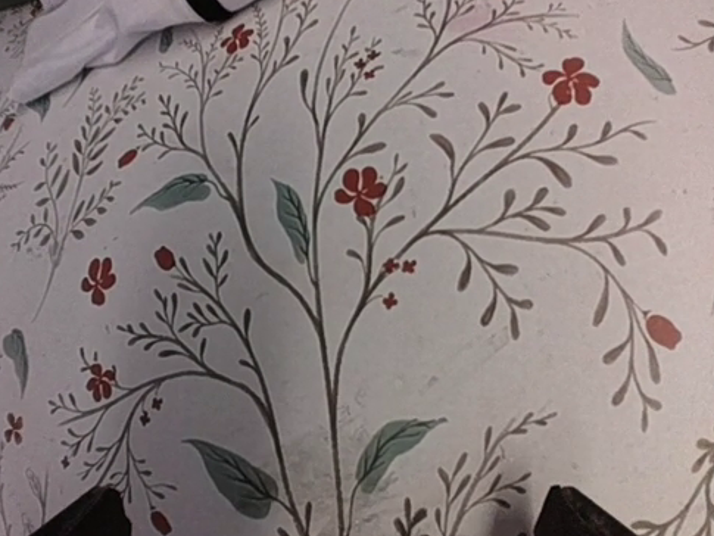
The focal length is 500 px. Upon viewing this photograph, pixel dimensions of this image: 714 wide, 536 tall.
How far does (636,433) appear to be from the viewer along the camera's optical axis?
0.10 meters

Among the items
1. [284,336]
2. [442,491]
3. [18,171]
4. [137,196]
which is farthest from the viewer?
[18,171]

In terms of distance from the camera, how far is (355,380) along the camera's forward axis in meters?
0.13

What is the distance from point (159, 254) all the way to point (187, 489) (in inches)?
2.95

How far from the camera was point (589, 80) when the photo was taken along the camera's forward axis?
13.6 centimetres

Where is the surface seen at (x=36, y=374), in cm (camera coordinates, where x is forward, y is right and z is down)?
(15.4, -11.7, 3.9)

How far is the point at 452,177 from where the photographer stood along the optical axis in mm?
137

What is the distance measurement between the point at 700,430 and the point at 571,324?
0.04 meters

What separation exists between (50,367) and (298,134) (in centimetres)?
11.9

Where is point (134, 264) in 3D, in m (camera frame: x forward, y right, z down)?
(0.156, -0.074, -0.001)

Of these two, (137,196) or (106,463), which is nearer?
(106,463)

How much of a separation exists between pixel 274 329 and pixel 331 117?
0.224 feet

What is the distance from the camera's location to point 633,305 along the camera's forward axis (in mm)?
115

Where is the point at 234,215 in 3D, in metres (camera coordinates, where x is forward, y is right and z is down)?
(0.152, -0.038, -0.016)

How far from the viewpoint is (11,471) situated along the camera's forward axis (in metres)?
0.14

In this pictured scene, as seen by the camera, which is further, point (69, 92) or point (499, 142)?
point (69, 92)

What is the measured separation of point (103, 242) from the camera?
163 mm

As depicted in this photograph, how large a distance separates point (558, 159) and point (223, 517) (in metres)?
0.14

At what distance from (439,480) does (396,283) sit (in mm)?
52

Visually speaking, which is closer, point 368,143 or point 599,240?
point 599,240

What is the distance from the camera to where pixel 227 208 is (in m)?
0.15

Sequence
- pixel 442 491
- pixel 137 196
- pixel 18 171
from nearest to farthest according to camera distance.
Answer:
pixel 442 491 → pixel 137 196 → pixel 18 171

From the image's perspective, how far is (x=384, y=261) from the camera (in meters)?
0.14
